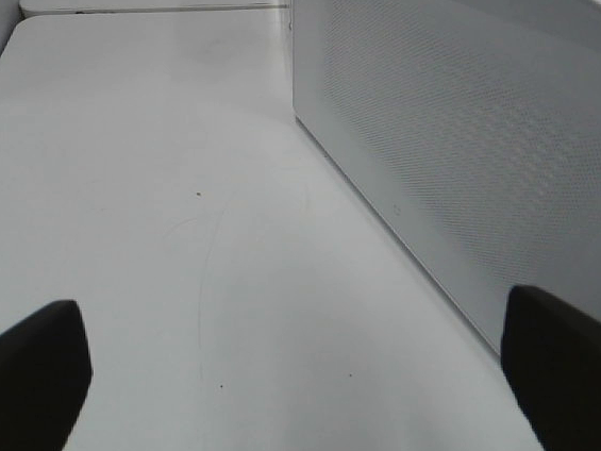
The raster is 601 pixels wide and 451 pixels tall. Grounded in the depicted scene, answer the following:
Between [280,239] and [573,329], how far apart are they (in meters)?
0.365

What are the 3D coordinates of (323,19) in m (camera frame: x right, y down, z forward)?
(0.018, -0.163, 0.413)

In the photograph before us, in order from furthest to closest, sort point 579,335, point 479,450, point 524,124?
1. point 479,450
2. point 524,124
3. point 579,335

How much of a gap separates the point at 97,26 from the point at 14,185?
281mm

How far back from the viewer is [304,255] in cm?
44.6

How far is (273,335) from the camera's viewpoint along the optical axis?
15.73 inches

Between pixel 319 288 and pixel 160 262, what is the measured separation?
0.136 meters

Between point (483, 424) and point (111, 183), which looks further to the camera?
point (111, 183)

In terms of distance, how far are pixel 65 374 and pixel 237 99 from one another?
499mm

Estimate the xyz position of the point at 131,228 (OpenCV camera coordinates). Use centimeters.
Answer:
(-15.0, 0.2, 46.5)

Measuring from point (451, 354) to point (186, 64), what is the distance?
0.442m

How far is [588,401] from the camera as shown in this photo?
9.3 centimetres

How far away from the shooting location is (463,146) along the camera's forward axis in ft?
1.052

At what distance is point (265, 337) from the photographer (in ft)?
1.309

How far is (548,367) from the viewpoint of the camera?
105 mm

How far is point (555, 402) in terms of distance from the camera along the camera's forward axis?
103mm

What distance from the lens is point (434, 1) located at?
295mm

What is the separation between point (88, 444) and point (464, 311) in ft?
0.920

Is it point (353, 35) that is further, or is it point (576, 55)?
point (353, 35)

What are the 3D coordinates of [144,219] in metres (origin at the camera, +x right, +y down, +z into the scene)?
(-0.140, -0.005, 0.471)

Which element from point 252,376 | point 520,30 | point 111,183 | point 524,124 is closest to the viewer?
point 520,30

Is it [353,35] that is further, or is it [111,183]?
[111,183]

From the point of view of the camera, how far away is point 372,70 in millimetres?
379
